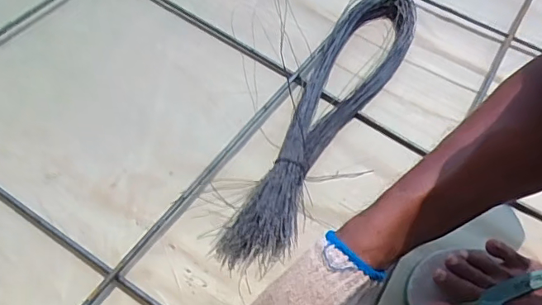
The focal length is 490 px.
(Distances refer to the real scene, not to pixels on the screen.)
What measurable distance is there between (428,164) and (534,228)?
0.780 feet

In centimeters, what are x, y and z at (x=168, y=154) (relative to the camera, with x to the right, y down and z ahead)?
(-12.0, 0.2, 56.2)

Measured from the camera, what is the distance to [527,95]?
1.243 ft

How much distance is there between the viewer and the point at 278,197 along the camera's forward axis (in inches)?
20.35

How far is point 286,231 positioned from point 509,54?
40.6 centimetres

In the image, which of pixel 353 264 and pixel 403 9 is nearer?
pixel 353 264

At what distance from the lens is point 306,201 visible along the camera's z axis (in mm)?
540

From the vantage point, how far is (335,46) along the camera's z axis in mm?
644

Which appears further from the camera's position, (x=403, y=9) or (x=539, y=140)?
(x=403, y=9)

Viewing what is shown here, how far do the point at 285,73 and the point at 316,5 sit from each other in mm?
141

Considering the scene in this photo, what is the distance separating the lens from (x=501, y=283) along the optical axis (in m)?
0.471

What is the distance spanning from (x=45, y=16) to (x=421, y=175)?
0.514 meters

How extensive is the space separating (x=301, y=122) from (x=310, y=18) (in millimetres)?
197

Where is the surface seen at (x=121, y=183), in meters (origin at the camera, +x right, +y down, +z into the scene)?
(-0.166, 0.035, 0.531)

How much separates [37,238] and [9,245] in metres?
0.028

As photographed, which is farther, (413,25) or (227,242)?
(413,25)

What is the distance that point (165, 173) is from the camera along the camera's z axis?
1.798 feet

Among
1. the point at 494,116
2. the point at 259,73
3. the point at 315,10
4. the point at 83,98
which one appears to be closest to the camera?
the point at 494,116

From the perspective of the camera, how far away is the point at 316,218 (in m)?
0.539

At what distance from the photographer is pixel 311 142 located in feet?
1.876

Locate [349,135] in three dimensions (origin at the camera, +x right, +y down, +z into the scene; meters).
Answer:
(0.093, -0.020, 0.591)

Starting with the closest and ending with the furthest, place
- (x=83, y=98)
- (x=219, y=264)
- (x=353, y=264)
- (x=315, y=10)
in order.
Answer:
(x=353, y=264), (x=219, y=264), (x=83, y=98), (x=315, y=10)

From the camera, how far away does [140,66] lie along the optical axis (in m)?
0.608
